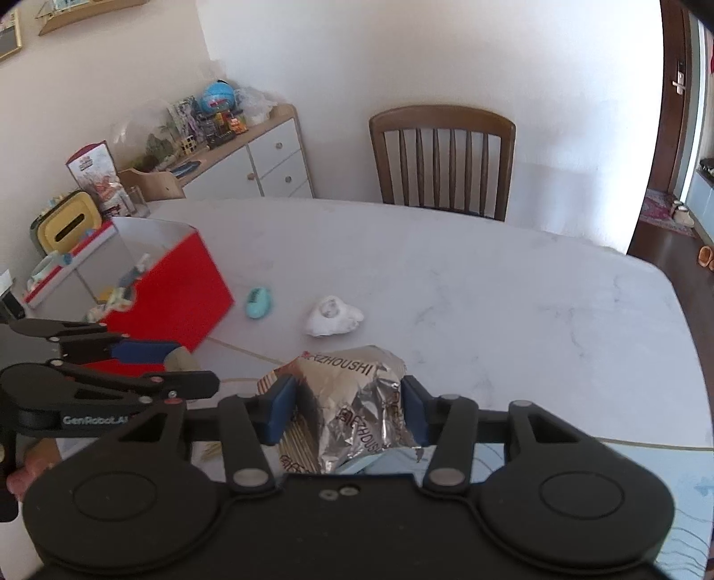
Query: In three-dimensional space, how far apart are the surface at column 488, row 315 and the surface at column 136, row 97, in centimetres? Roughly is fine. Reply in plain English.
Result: The straight-line distance between the surface at column 488, row 315 and the surface at column 136, row 97 is 120cm.
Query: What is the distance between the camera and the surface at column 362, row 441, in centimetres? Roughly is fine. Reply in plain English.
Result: The surface at column 362, row 441 sits 12cm from the camera.
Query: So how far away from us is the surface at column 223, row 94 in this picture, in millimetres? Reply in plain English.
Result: Looking through the camera, the surface at column 223, row 94 is about 991mm away.
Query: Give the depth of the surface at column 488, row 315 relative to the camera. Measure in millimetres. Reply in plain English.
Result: The z-distance from the camera to the surface at column 488, row 315 is 315mm.
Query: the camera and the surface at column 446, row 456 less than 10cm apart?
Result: Yes
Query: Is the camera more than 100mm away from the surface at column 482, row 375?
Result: Yes
